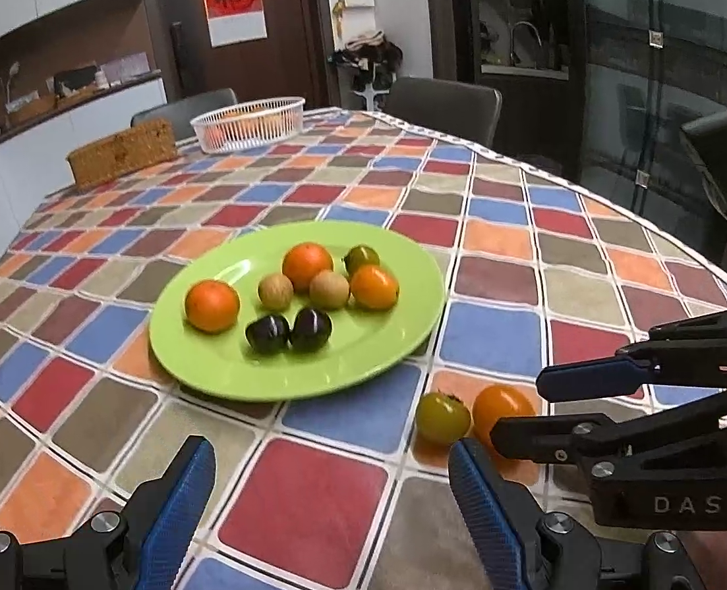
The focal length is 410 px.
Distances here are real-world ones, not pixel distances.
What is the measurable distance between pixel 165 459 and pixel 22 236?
0.70 metres

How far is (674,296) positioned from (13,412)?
0.58m

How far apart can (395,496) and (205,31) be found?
8.111 ft

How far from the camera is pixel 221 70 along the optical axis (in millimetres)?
1992

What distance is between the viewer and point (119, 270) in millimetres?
391

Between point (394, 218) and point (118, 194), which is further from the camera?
point (118, 194)

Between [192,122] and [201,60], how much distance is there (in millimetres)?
1577

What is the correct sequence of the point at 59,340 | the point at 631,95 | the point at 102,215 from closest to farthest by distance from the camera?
the point at 59,340
the point at 102,215
the point at 631,95

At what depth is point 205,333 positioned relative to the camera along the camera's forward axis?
0.27 meters

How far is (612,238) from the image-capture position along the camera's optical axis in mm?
391

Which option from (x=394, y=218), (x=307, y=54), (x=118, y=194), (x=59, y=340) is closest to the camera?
(x=59, y=340)

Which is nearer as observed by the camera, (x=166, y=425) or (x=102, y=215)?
(x=166, y=425)

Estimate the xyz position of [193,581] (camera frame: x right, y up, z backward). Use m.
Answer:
(-0.076, -0.129, -0.138)

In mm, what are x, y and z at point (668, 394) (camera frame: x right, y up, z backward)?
(208, -59, -211)

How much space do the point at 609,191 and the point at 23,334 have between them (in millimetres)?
1659

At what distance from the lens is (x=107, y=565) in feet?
0.17

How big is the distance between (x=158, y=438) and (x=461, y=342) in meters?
0.20

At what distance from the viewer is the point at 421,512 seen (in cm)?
16.9

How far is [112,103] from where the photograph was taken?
1443mm

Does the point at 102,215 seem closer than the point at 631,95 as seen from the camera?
Yes

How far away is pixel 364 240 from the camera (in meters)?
0.36

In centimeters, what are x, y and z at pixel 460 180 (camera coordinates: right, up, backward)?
(13.4, 15.9, -53.4)

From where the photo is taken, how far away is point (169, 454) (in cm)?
19.8
